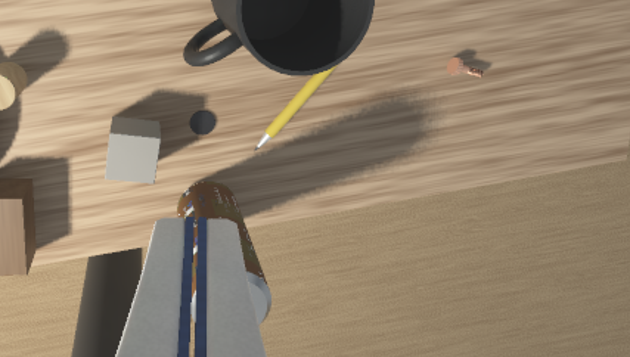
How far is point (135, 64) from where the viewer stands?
361mm

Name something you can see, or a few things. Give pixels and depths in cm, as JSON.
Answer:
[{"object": "cylinder", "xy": [2, 86], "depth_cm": 30.0}, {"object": "pen", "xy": [294, 106], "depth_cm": 41.3}, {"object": "mug", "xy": [288, 3], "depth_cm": 37.8}, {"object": "block", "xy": [133, 149], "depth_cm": 35.3}, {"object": "coin", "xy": [202, 123], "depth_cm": 40.0}]

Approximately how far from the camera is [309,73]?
0.297 m

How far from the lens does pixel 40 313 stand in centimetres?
130.4

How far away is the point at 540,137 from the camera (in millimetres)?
519

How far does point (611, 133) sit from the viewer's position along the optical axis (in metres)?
0.542

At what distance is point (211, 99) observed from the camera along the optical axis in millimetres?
396
